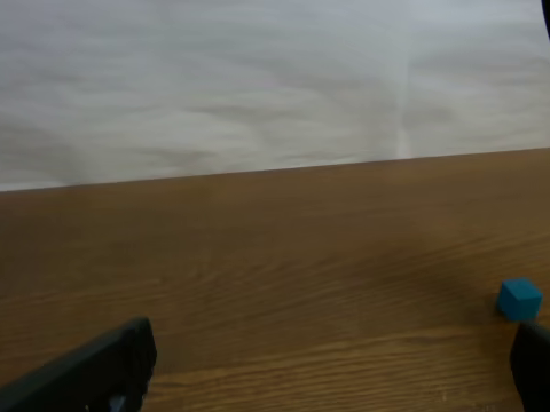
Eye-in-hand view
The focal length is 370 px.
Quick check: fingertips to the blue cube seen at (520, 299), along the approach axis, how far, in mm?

Close to 195 millimeters.

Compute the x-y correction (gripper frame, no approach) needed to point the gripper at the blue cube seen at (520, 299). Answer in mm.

Move the gripper 157 millimeters to the right and 144 millimeters down.

